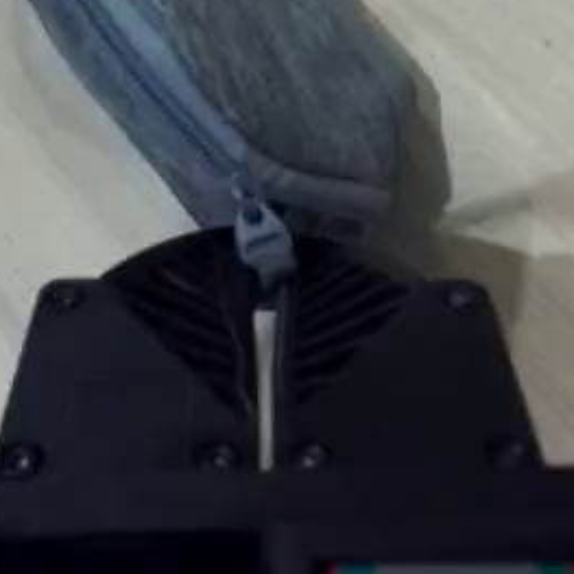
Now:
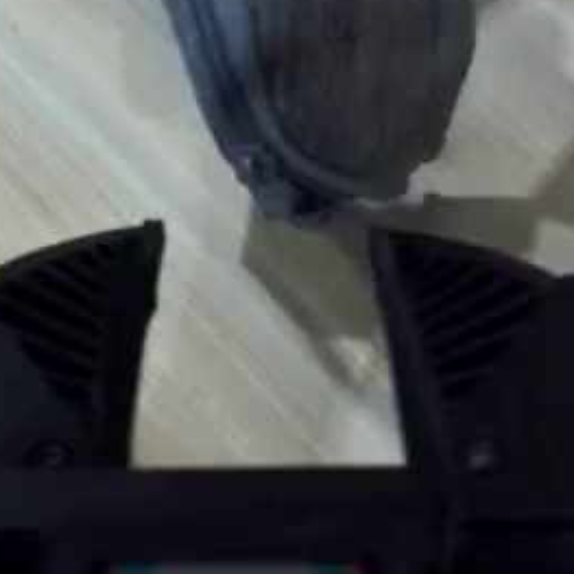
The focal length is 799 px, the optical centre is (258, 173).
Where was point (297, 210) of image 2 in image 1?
moved
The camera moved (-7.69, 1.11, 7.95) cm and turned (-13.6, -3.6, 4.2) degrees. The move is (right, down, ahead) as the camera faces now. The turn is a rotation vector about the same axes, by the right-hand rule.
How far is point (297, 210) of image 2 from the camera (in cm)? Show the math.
In image 1: it moved, so can't triangulate
Depth by eye: about 19.6 cm
